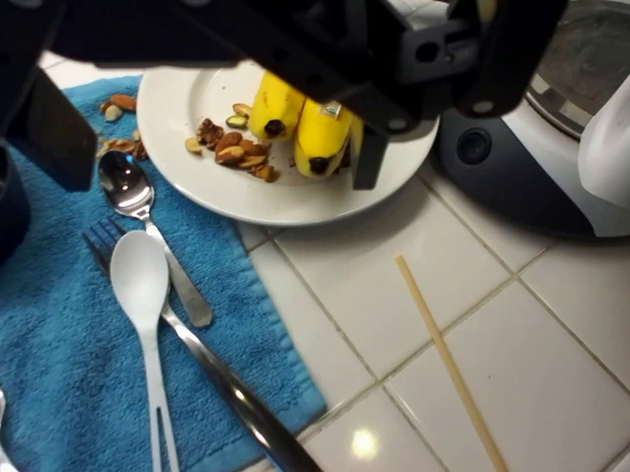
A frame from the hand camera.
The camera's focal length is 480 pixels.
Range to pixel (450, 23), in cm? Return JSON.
{"value_cm": 11.3}

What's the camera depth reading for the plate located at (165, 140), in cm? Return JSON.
{"value_cm": 32.2}

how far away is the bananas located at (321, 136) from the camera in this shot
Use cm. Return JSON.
{"value_cm": 27.7}

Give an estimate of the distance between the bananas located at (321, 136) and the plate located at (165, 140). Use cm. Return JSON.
{"value_cm": 11.4}

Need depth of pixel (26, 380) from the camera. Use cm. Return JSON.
{"value_cm": 26.2}

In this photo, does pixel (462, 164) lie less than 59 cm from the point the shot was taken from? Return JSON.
{"value": true}

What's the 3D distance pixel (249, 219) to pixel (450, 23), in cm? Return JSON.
{"value_cm": 19.9}

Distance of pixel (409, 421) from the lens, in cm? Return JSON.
{"value_cm": 26.4}

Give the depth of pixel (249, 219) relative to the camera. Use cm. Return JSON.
{"value_cm": 29.4}

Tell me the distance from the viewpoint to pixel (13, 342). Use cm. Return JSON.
{"value_cm": 26.8}

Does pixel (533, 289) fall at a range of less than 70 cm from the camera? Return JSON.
{"value": true}

